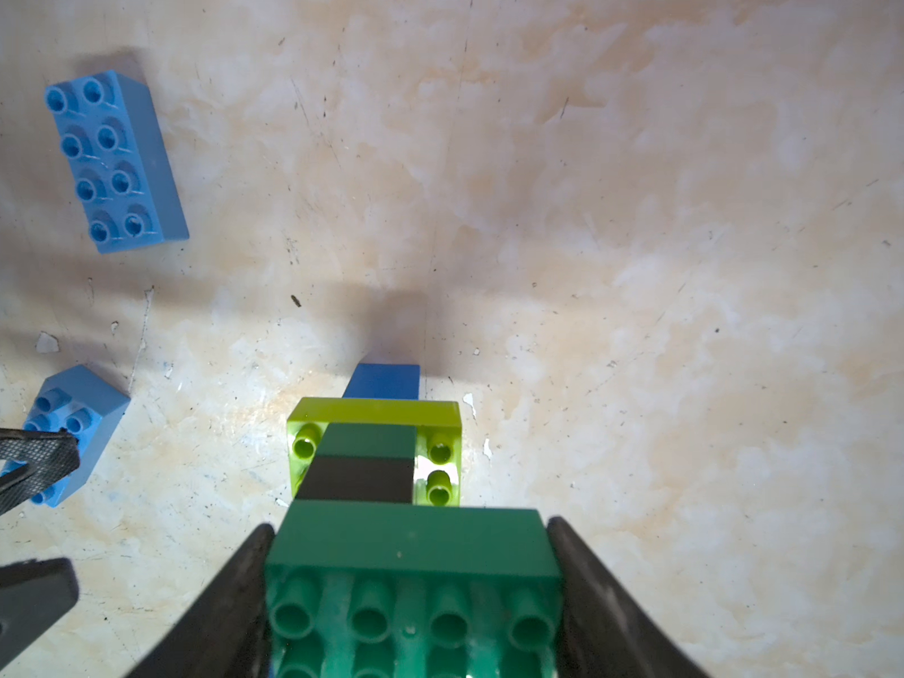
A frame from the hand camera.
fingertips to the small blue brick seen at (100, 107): 7.5 inches
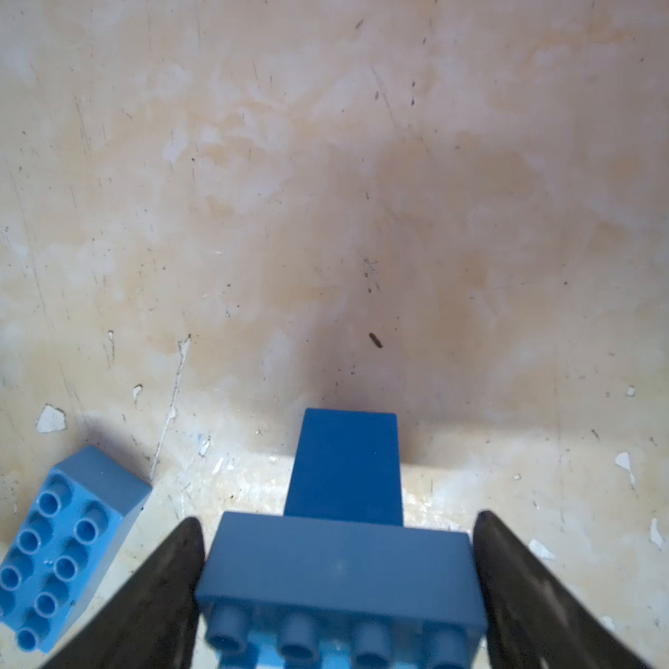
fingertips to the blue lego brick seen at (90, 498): 3.8 inches
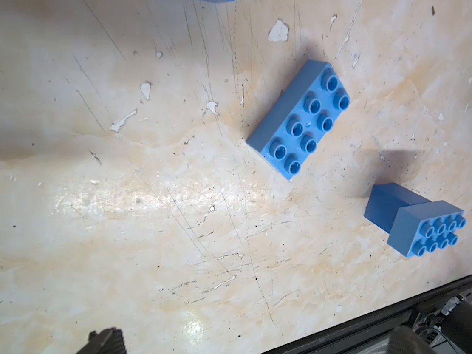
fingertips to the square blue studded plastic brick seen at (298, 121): 4.4 inches
